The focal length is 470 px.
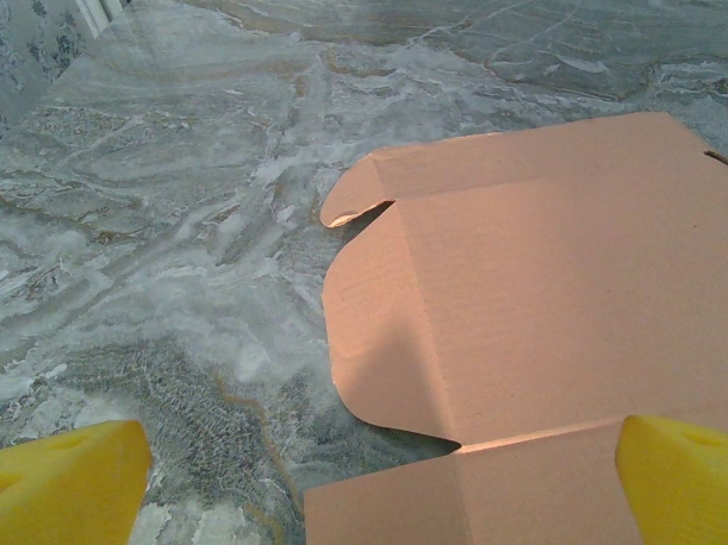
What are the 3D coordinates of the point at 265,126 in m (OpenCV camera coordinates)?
(-0.055, -0.081, 0.261)

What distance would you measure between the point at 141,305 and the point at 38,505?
0.439 ft

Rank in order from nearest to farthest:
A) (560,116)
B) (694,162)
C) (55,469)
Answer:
1. (55,469)
2. (694,162)
3. (560,116)

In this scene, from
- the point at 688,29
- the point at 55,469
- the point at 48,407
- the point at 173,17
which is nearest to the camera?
the point at 55,469

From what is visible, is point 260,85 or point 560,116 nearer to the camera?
point 560,116

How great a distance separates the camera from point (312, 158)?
0.794 feet

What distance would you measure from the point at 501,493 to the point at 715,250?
120 mm

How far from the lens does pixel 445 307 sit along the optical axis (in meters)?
0.17

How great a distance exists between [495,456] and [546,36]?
0.936 ft

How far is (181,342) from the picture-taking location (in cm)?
18.0

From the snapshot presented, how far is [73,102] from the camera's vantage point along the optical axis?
28.7 centimetres

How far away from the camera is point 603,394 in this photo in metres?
0.14

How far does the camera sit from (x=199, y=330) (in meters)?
0.18

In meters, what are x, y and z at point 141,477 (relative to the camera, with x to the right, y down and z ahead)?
(-0.044, 0.041, 0.093)

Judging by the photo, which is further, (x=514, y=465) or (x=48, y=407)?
(x=48, y=407)

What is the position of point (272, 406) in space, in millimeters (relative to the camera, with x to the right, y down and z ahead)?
(-32, 46, 162)

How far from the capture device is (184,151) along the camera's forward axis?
0.25 meters

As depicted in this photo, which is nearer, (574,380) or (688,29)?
(574,380)

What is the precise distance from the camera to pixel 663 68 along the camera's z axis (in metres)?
0.28

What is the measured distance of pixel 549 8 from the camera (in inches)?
13.05

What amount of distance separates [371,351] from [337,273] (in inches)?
1.54

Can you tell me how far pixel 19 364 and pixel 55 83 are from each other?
0.21 meters

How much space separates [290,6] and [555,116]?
224mm
